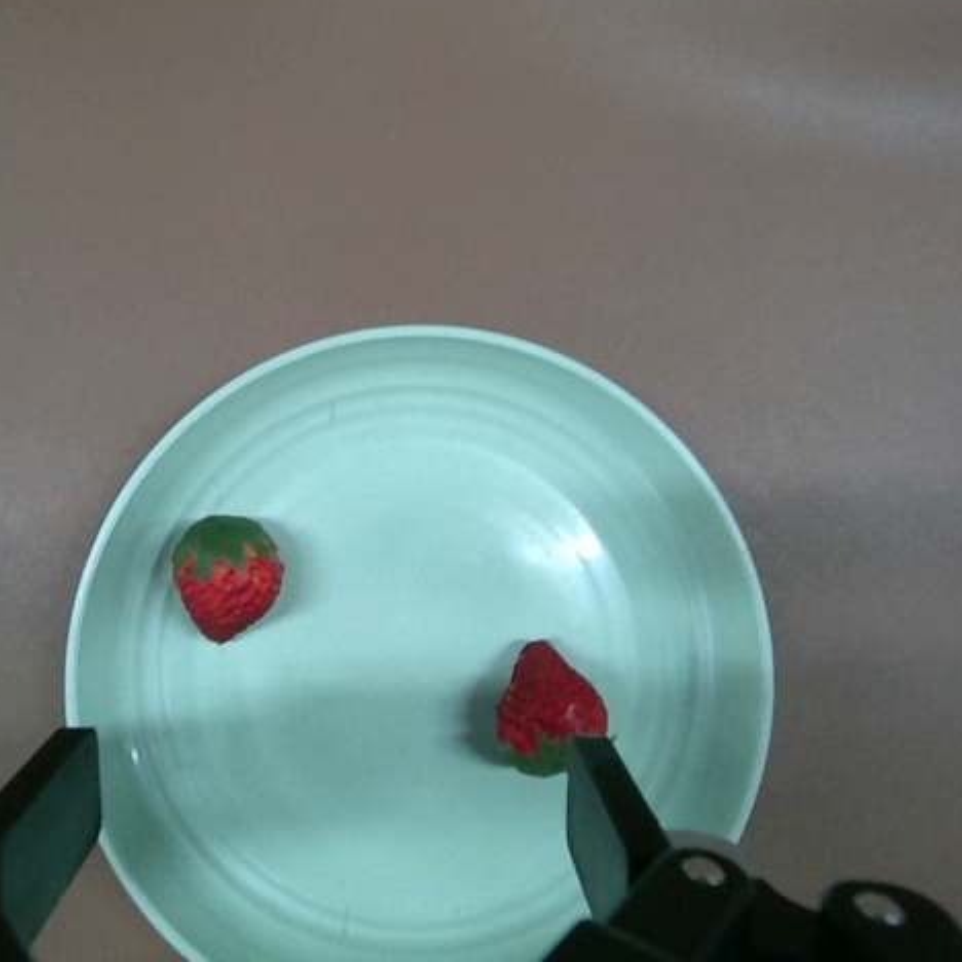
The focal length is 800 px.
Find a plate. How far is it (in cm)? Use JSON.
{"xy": [467, 498], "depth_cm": 24.6}
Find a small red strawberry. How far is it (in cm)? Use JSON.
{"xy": [225, 560], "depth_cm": 21.7}
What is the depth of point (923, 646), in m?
0.255
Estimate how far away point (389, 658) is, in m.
0.243
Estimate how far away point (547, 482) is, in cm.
24.6
